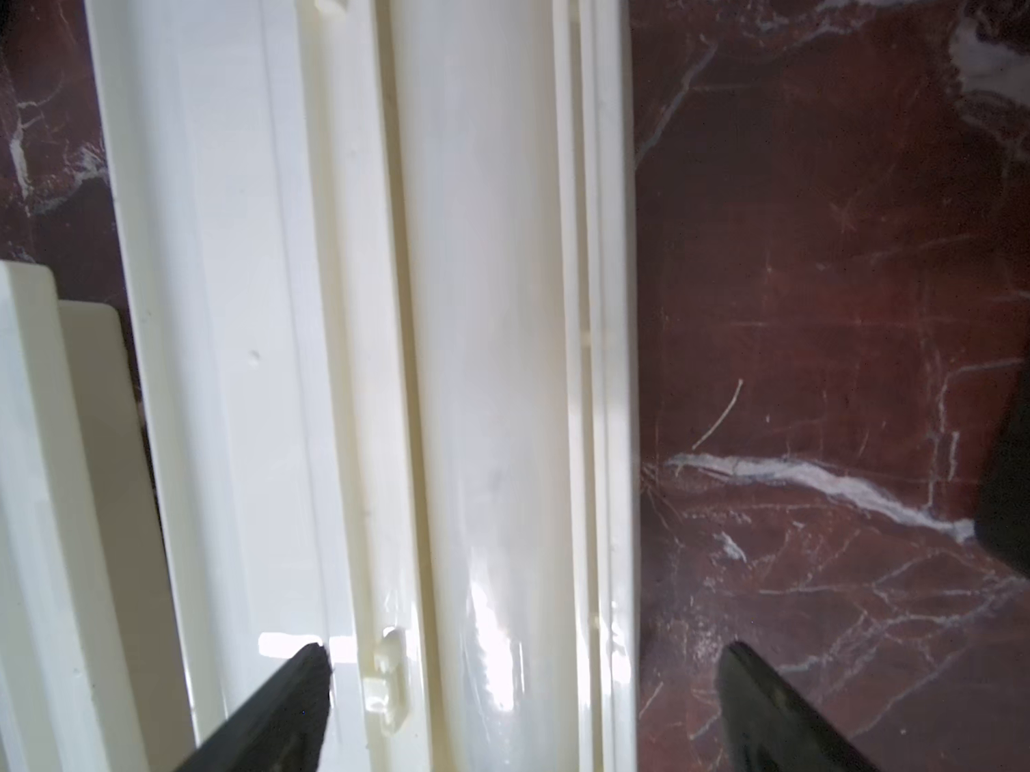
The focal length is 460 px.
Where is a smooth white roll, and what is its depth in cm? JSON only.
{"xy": [474, 49], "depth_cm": 11.4}
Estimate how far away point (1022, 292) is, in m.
0.17
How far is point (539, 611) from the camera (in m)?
0.14
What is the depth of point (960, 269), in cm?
17.1
